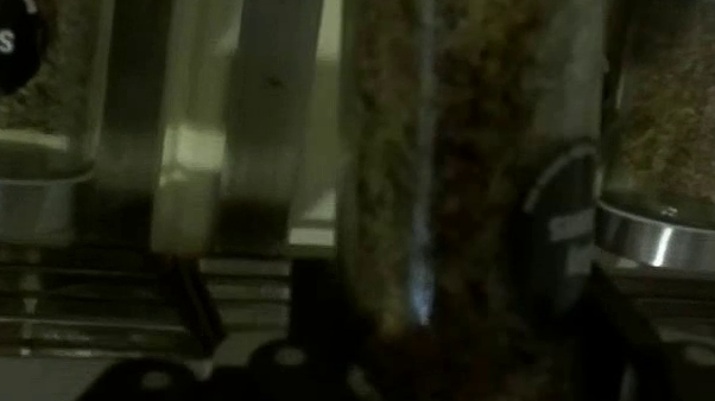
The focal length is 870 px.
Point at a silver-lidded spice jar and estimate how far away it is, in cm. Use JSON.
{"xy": [472, 30], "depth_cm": 13.4}
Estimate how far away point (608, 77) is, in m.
0.266
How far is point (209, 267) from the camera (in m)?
0.292
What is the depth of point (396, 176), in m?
0.142
